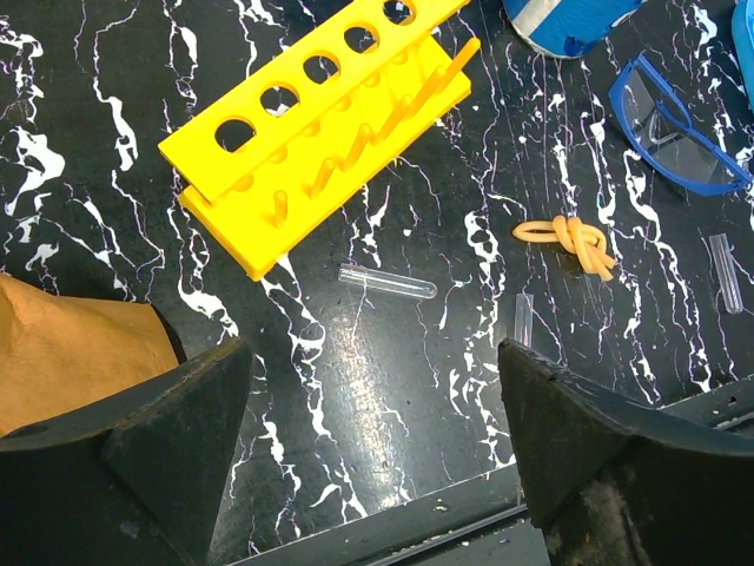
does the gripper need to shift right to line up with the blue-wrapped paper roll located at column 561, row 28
yes

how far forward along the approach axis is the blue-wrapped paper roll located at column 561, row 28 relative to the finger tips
roughly 323 mm

